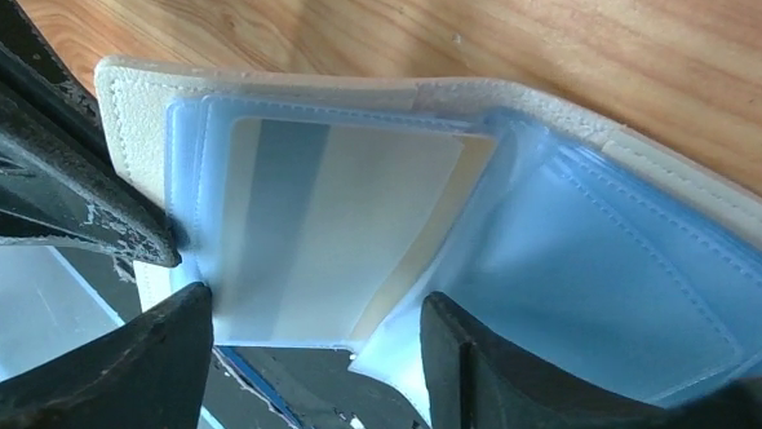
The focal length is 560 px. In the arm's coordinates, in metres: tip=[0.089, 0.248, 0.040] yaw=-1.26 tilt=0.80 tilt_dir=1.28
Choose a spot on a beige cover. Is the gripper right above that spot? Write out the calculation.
Beige cover: pixel (140, 84)
Spot straight below the gripper: (315, 296)
Gap right in the picture ≈ -0.008 m
Gap up in the picture ≈ 0.061 m
Picture right, in the arm's axes = (cos(yaw), sin(yaw)) = (cos(-1.26), sin(-1.26)) = (0.306, -0.952)
Picture up, in the arm's axes = (-sin(yaw), cos(yaw)) = (0.952, 0.306)
Move = gap right × picture right + gap up × picture up = -0.008 × (0.306, -0.952) + 0.061 × (0.952, 0.306) = (0.056, 0.026) m
Target = tip + move = (0.089, 0.248) + (0.056, 0.026) = (0.145, 0.274) m
Distance to move = √(0.056² + 0.026²) = 0.062 m
Lined up (within 0.02 m)? 0.062 ≥ 0.02, so no
